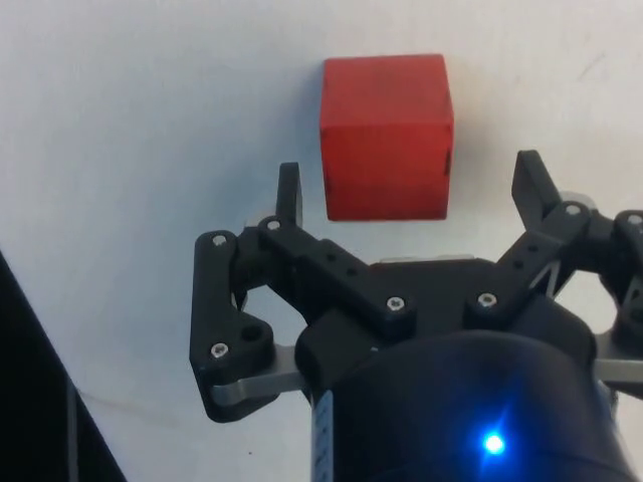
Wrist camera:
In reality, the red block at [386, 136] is 50 millimetres wide.
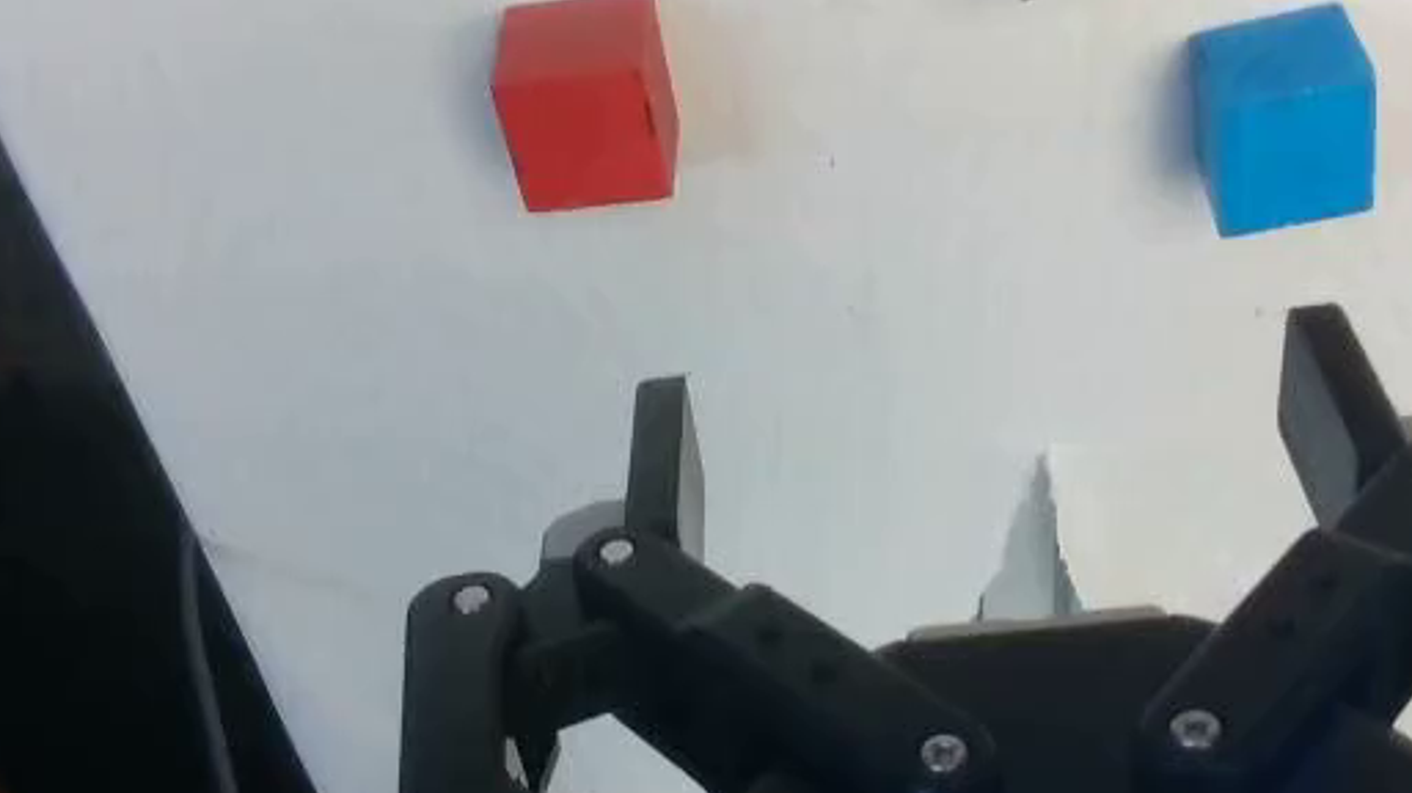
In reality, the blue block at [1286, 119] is 58 millimetres wide.
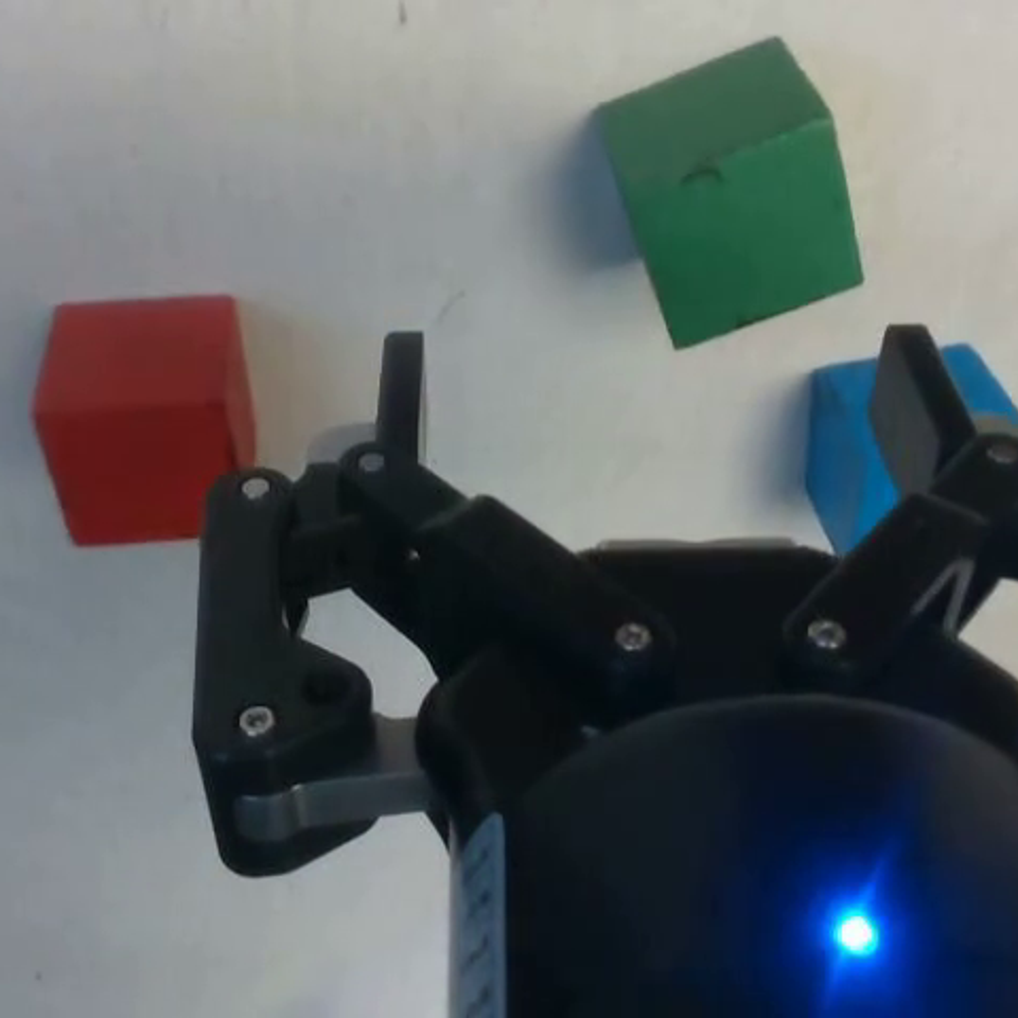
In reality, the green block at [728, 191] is 51 millimetres wide.
